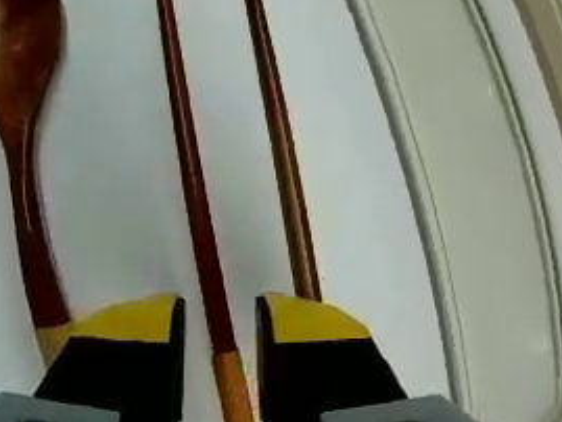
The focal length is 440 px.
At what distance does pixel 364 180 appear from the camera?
14.3 centimetres

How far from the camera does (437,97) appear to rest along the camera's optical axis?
0.149 metres

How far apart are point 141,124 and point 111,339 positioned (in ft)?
0.231

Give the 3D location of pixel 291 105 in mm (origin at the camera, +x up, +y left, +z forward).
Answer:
(34, -4, 140)

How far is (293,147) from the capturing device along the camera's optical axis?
0.139 metres

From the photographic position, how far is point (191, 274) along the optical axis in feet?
0.433

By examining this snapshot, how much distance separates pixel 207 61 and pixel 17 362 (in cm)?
11.9

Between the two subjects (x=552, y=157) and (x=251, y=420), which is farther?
(x=552, y=157)

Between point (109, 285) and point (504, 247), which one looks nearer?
point (109, 285)

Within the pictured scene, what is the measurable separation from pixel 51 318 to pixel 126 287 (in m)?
0.026

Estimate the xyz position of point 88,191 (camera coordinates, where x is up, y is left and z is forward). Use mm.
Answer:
(4, 58, 127)

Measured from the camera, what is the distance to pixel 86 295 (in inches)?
4.96

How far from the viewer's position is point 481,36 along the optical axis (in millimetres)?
154

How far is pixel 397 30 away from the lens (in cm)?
14.7

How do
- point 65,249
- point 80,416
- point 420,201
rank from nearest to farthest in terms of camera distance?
1. point 80,416
2. point 65,249
3. point 420,201

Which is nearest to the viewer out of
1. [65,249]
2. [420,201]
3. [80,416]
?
[80,416]

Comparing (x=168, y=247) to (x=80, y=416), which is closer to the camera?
(x=80, y=416)

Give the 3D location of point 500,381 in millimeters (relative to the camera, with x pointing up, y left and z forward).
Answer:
(-72, -87, 152)

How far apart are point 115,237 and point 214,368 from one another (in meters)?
0.051

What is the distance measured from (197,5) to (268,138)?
5.2 centimetres

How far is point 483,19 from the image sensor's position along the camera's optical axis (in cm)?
15.5

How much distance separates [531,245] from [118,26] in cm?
17.4

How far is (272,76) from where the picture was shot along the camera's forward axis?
13.8 centimetres
